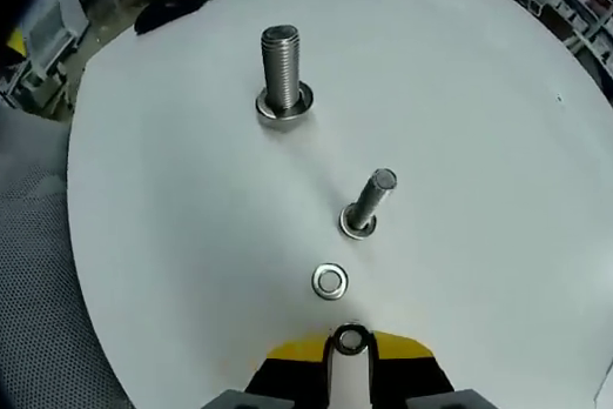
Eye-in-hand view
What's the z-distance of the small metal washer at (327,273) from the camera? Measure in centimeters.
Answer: I'd say 13.1 cm.
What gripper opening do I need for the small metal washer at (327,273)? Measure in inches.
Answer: Around 0.7 in across.
